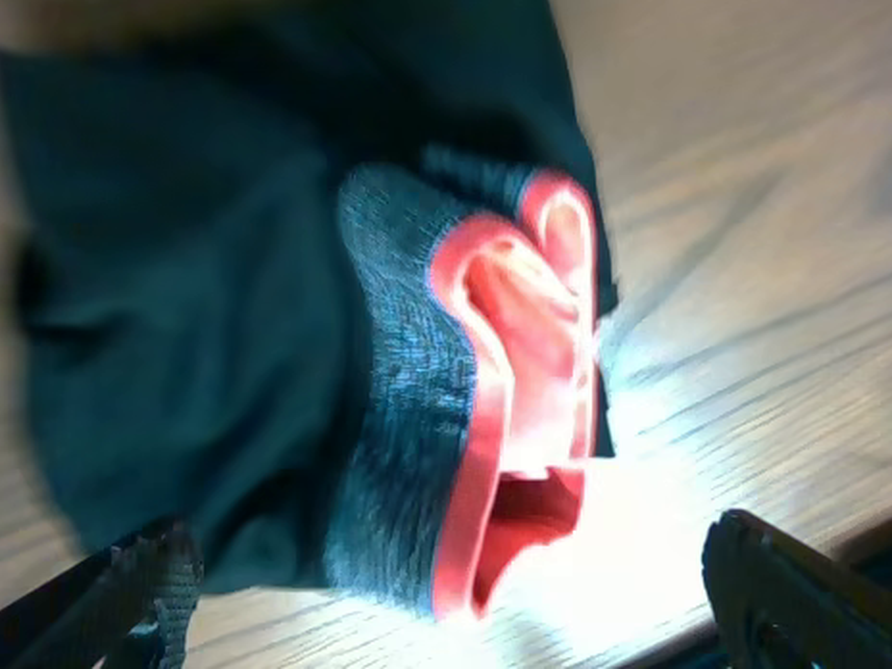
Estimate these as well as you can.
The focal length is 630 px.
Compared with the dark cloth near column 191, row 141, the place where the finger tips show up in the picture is lower.
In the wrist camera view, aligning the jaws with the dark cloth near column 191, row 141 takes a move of 7 cm to the left and 4 cm up.
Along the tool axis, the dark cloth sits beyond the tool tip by 10 cm.
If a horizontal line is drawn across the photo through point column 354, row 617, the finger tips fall above it.
